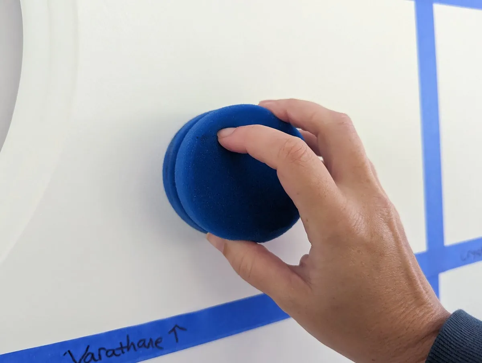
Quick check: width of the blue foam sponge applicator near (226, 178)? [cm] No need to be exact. approximately 10 centimetres
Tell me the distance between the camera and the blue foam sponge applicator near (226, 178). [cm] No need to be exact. approximately 33 centimetres
